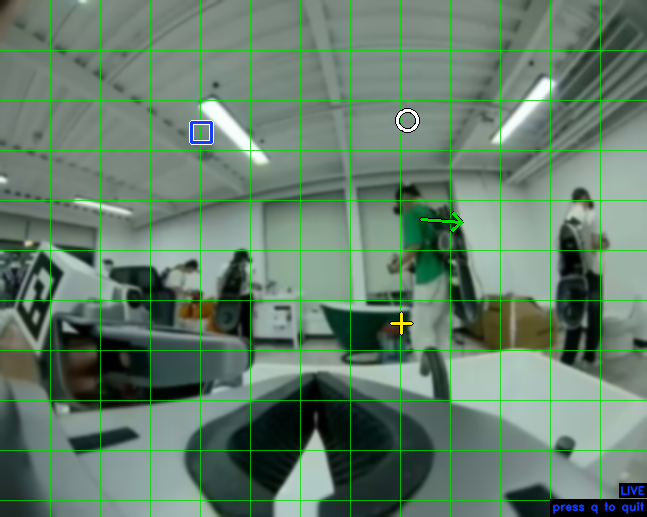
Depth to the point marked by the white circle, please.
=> 2.29m
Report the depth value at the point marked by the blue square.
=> 2.14m
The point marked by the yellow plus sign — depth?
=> 2.53m
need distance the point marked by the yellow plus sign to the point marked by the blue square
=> 3.62m
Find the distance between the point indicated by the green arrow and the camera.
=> 3.06m
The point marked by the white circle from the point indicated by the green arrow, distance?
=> 1.87m
